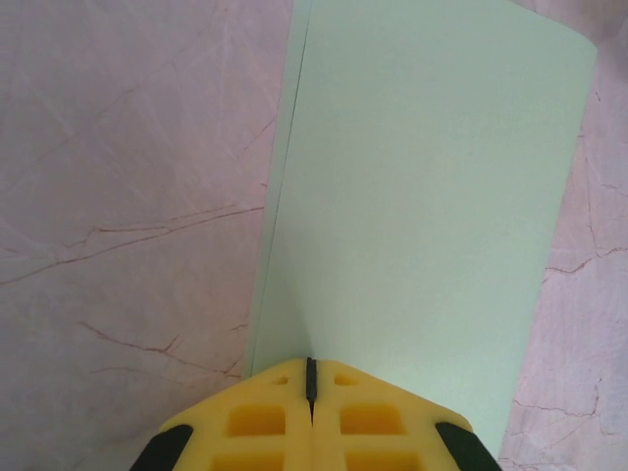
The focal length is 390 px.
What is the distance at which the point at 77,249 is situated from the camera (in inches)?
2.58

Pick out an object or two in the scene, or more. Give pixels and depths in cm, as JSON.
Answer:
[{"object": "paper", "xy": [423, 195], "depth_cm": 10.0}]

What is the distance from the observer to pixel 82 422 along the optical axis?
0.236 ft

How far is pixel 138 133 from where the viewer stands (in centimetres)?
6.6

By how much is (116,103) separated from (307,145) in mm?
37

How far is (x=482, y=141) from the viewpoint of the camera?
0.349 feet

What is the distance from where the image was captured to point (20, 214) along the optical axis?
0.061 meters

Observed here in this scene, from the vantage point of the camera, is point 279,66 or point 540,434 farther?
point 540,434

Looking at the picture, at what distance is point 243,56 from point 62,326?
0.059 meters

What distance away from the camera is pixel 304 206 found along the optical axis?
0.084m

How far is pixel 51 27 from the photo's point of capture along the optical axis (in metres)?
0.058

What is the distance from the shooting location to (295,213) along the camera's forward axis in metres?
0.084

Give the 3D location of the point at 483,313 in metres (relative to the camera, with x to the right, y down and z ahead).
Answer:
(0.056, 0.025, 0.123)

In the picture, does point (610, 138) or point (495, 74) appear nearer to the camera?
point (495, 74)

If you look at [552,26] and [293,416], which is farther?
[552,26]

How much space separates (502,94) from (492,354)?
83 millimetres

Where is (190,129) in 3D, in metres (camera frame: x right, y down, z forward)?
(-0.021, -0.020, 0.070)

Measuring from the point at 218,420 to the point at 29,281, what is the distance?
39mm
